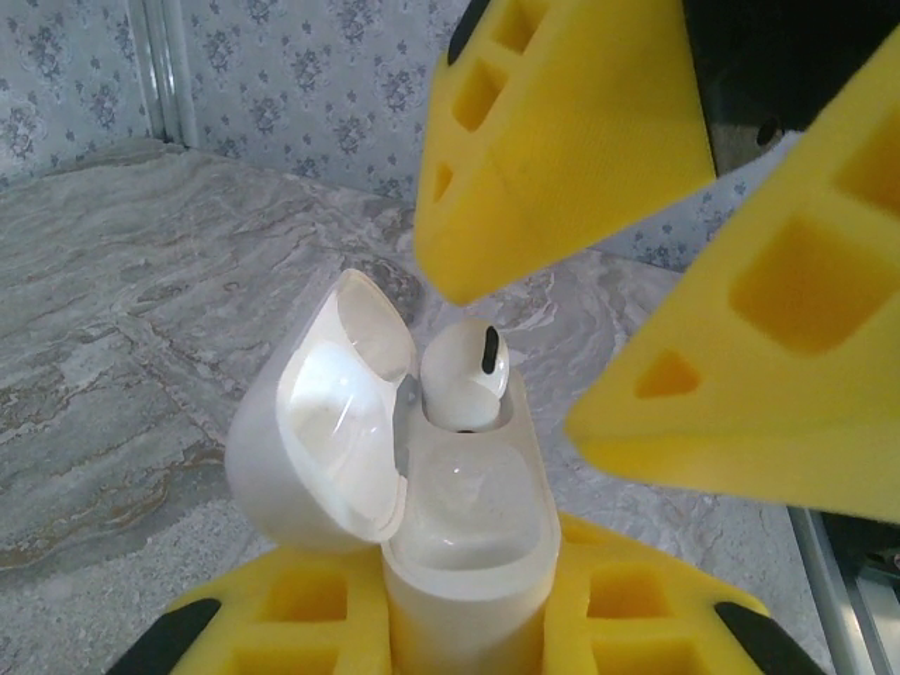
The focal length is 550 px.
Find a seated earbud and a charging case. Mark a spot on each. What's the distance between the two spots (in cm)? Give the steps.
Seated earbud: at (467, 359), depth ≈ 7.9 cm
Charging case: at (464, 526), depth ≈ 6.4 cm
Gap across the image ≈ 1.9 cm
Depth gap = 7.9 − 6.4 = 1.5 cm
Total distance = √(gap across the image² + depth gap²) = √(1.9² + 1.5²) = 2.4 cm
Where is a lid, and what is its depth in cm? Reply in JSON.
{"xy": [317, 481], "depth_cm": 5.8}
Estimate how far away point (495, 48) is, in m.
0.076
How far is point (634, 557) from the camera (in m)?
0.069
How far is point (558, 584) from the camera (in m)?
0.065
